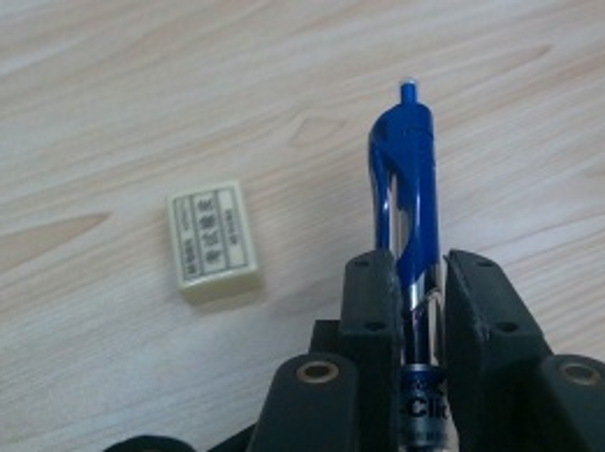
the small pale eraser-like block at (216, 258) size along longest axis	1.3 inches
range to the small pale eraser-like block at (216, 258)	5.5 inches
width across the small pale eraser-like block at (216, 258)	0.8 inches
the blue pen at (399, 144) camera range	4.9 inches
